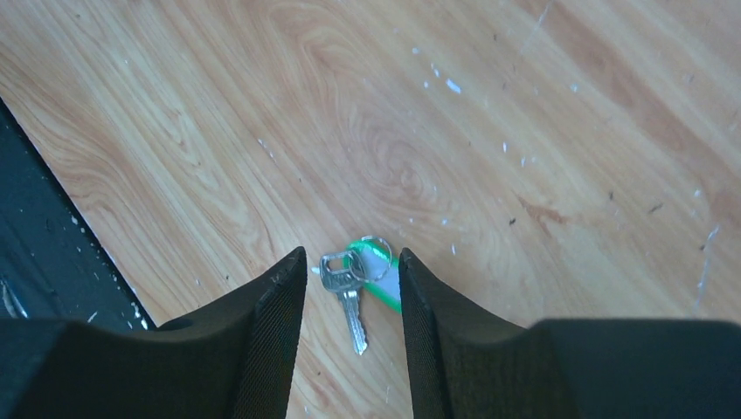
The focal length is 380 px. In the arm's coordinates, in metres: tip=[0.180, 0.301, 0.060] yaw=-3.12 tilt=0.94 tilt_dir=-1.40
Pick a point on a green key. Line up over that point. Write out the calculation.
Green key: at (352, 301)
Spot straight below the gripper: (370, 251)
Error right in the picture ≈ -0.010 m
Error up in the picture ≈ -0.025 m
Picture right, in the arm's axes = (cos(yaw), sin(yaw)) = (cos(-3.12), sin(-3.12)) = (-1.000, -0.022)
Picture up, in the arm's axes = (-sin(yaw), cos(yaw)) = (0.022, -1.000)
Move = error right · picture right + error up · picture up = -0.010 · (-1.000, -0.022) + (-0.025) · (0.022, -1.000) = (0.009, 0.025) m
New position = tip + move = (0.180, 0.301) + (0.009, 0.025) = (0.189, 0.326) m
Distance to move = √(0.009² + 0.025²) = 0.027 m
Lined up before the move (within 0.02 m)? 0.027 ≥ 0.02, so no
